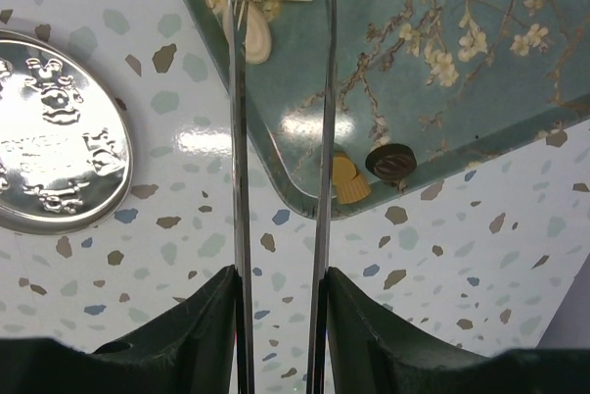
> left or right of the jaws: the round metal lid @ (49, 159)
Left.
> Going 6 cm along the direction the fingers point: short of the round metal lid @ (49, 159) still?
Yes.
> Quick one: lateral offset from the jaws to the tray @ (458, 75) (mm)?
Right: 121 mm.
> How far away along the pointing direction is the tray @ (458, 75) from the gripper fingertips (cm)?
Approximately 16.9 cm.
